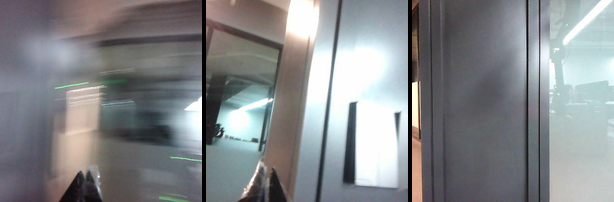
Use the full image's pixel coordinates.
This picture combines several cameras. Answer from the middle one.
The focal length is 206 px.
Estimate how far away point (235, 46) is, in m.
2.52
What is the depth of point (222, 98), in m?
2.48
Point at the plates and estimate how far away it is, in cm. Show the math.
Pixel: (376, 143)
Opposite edges: (376, 103), (376, 186)
Apparent size = 186 - 103 = 83 px
True size ≈ 8.8 cm
Distance from the camera = focal length · true size / apparent size = 206 · 8.8 / 83 = 21.8 cm
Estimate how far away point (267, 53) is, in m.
2.62
